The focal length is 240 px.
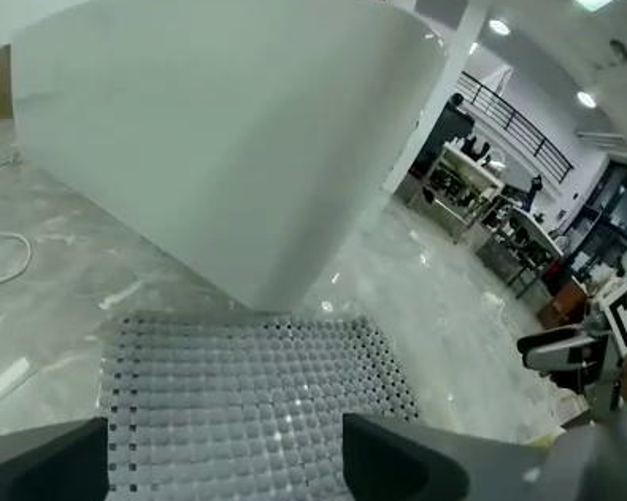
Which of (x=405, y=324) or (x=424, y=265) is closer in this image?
(x=405, y=324)

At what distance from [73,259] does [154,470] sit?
47.5 centimetres

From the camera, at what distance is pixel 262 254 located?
443mm

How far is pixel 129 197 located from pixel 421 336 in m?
0.960

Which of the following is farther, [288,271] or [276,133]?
[288,271]

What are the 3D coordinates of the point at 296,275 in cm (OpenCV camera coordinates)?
(-3.2, 4.6, 45.9)

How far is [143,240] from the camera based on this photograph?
1.691 ft

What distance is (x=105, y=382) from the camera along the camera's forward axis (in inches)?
8.88

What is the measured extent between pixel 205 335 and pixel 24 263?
1.460 feet

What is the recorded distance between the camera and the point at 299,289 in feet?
1.612

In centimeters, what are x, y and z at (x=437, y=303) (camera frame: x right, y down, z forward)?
(56.4, 21.5, 107.7)

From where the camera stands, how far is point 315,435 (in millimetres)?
342

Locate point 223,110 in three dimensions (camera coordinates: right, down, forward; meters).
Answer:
(-0.129, -0.233, 0.356)

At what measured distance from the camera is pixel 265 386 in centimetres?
37.2

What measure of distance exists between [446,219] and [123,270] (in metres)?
3.588

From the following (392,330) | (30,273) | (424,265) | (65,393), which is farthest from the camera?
(424,265)

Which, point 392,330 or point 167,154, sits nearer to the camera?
point 167,154

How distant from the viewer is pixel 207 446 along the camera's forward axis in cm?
24.1

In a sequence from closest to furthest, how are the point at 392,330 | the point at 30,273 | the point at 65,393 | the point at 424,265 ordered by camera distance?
1. the point at 65,393
2. the point at 30,273
3. the point at 392,330
4. the point at 424,265

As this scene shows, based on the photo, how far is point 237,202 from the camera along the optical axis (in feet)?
1.363

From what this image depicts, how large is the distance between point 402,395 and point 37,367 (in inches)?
29.00

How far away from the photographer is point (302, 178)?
37.2 cm

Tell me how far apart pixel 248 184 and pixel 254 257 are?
13.6 centimetres
